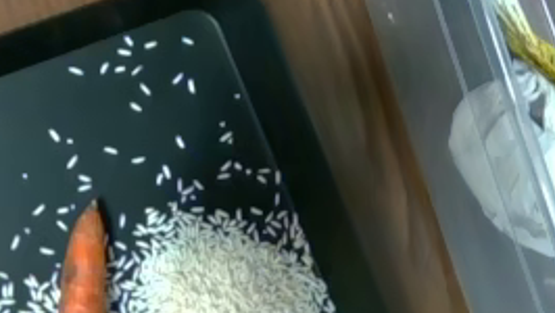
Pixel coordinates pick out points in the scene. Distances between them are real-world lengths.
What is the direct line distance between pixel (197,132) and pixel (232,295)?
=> roughly 3.2 inches
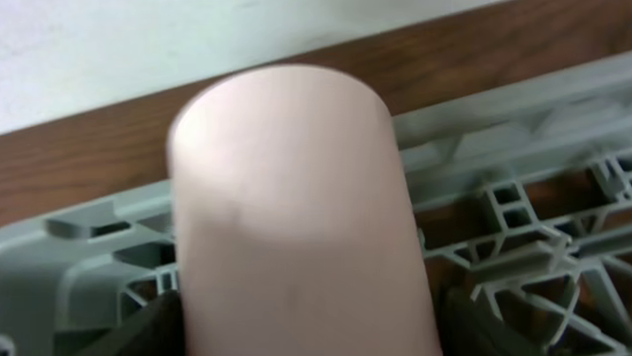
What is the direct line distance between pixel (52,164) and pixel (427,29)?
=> roughly 11.4 inches
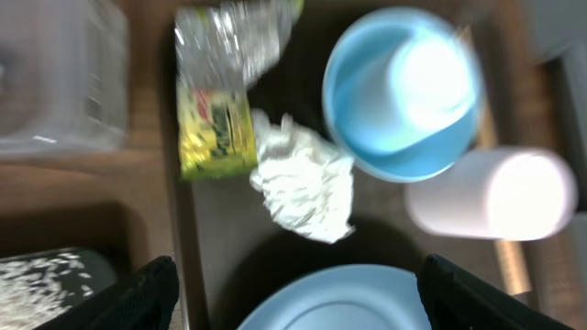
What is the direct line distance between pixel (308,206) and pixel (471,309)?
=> roughly 6.1 inches
